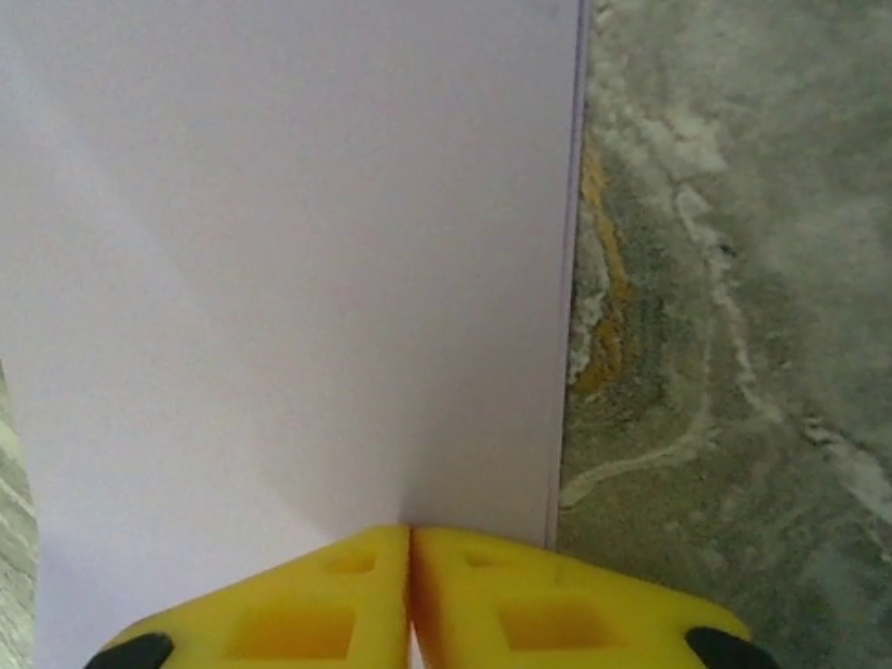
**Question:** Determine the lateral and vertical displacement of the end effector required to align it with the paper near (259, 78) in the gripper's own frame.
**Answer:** Left 2.0 cm; up 5.8 cm

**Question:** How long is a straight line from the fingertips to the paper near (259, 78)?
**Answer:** Approx. 6.3 cm

